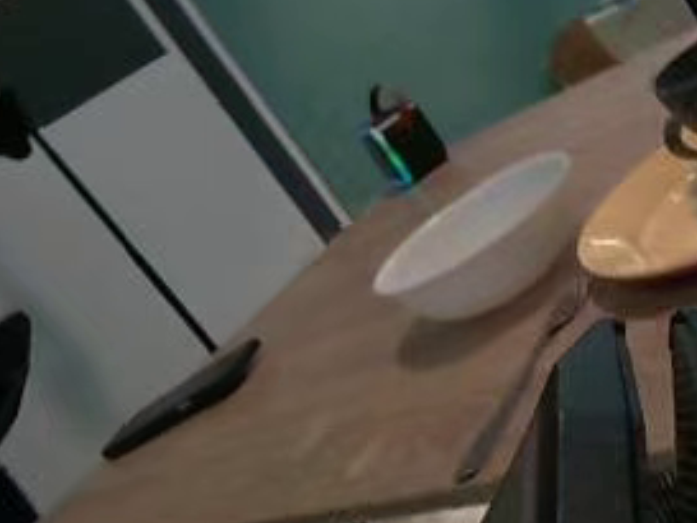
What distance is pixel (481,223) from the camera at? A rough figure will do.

Roughly 75 cm.

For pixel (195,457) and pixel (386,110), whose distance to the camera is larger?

Pixel (386,110).

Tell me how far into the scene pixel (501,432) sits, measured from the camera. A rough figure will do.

Roughly 52 cm.

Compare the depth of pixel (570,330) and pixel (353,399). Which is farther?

Pixel (353,399).

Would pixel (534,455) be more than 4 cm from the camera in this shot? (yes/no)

Yes.

